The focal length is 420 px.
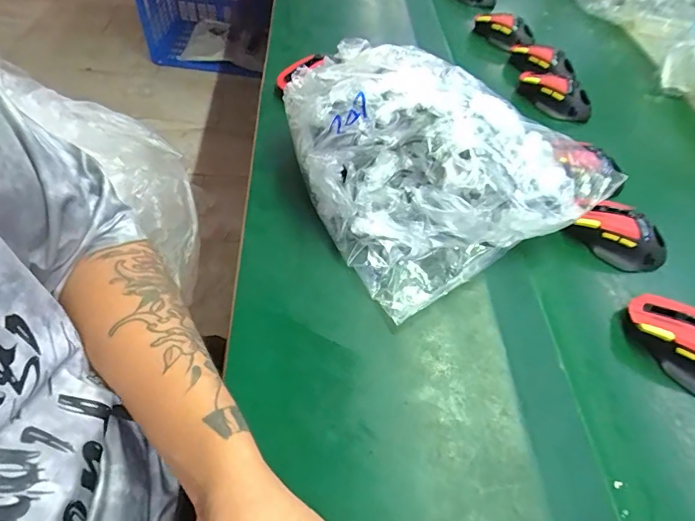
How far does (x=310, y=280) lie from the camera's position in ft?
1.36

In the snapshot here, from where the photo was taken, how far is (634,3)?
0.75 m

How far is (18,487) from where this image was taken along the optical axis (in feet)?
0.78

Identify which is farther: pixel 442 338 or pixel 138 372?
pixel 442 338

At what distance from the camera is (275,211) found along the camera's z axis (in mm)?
451

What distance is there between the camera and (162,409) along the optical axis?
11.35 inches

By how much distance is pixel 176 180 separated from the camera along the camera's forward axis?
83.2 centimetres

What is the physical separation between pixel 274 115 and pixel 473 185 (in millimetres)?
294

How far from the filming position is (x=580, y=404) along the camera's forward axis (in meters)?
0.36

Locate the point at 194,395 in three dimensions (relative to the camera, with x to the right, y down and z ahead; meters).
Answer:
(-0.105, 0.093, 0.286)

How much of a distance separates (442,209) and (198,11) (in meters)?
1.91

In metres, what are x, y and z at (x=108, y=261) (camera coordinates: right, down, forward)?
(-0.187, 0.001, 0.326)

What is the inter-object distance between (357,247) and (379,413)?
161mm

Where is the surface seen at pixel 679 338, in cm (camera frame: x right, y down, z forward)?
(29.5, 6.9, 37.0)

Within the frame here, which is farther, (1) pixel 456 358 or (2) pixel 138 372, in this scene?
(1) pixel 456 358

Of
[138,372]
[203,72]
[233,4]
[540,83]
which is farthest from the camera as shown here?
[233,4]

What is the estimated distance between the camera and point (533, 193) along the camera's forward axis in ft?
1.39

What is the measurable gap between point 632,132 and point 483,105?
50.1 centimetres

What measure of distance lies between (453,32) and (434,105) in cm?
45.7

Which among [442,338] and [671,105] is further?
[671,105]

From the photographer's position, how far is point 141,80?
68.03 inches

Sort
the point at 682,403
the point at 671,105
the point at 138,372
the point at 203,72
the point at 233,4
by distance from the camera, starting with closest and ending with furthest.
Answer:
the point at 138,372 → the point at 682,403 → the point at 671,105 → the point at 203,72 → the point at 233,4

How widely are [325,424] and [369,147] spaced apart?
263 mm
